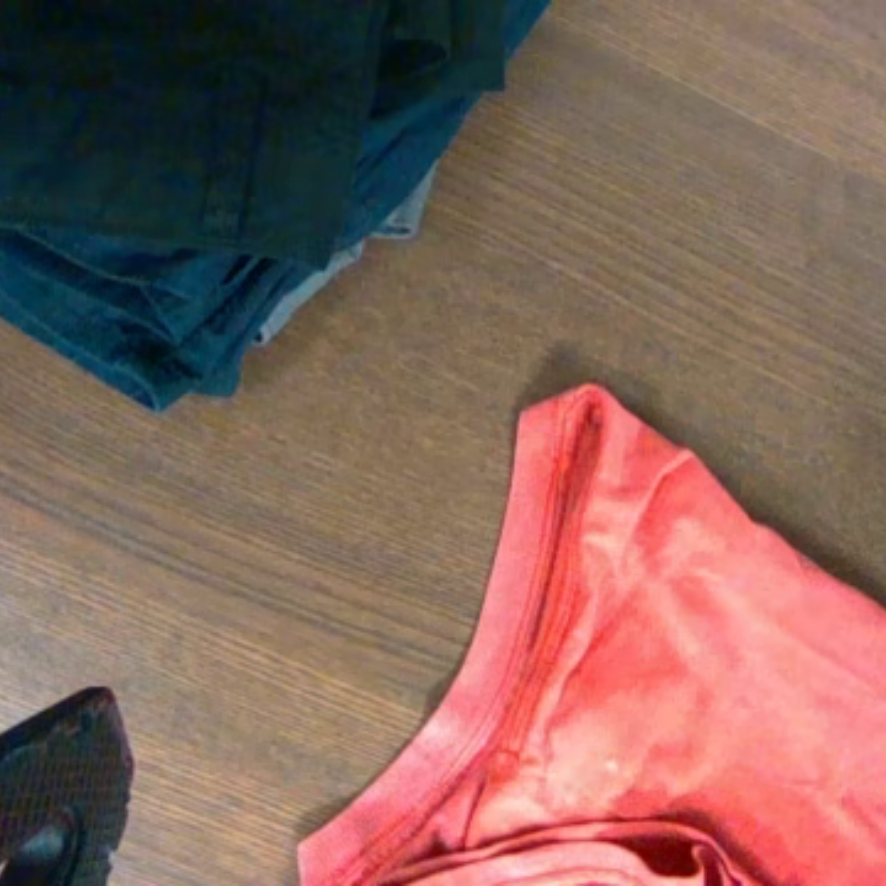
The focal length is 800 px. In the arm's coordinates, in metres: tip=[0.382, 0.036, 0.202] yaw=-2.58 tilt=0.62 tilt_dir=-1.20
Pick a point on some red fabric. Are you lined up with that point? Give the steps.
Red fabric: pixel (653, 746)
Where the gripper would land if lowered straight down: (440, 619)
Error right in the picture: about 0.081 m
Error up in the picture: about -0.046 m
Picture right, in the arm's axes = (cos(yaw), sin(yaw)) = (cos(-2.58), sin(-2.58)) = (-0.846, -0.533)
Picture up, in the arm's axes = (-sin(yaw), cos(yaw)) = (0.533, -0.846)
Move = error right * picture right + error up * picture up = 0.081 * (-0.846, -0.533) + (-0.046) * (0.533, -0.846) = (-0.093, -0.004) m
Goal = tip + move = (0.382, 0.036) + (-0.093, -0.004) = (0.289, 0.032) m
Length of the move = sqrt((-0.093)^2 + (-0.004)^2) = 0.093 m
Lined up (within 0.02 m)? 0.093 >= 0.02, so no
